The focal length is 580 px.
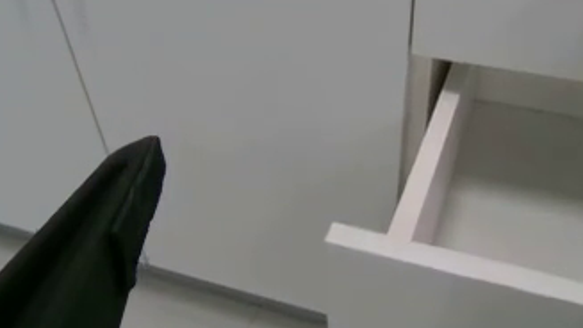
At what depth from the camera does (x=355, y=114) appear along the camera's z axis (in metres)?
0.564

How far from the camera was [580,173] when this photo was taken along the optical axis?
2.012 feet

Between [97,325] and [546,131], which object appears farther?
[546,131]

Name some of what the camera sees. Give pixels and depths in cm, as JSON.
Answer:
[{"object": "drawer", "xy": [425, 191], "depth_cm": 43.5}]

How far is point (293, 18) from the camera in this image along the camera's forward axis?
0.527 m

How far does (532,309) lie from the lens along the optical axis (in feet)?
1.049

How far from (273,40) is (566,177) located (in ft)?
1.138

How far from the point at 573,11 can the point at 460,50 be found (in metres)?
0.093

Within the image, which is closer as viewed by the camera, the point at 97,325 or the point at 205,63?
the point at 97,325

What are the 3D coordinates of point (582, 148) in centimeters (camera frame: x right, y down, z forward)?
(33.2, -1.8, 63.8)

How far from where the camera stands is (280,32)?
541 millimetres

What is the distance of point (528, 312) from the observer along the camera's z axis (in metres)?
0.322

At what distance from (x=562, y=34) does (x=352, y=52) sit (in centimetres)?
17.8

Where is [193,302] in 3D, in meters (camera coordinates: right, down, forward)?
(-0.147, 0.210, 0.895)

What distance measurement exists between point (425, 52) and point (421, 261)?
229 mm

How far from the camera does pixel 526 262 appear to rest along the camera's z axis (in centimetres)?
53.6

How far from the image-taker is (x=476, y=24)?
0.468 m

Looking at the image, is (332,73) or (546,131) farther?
(546,131)
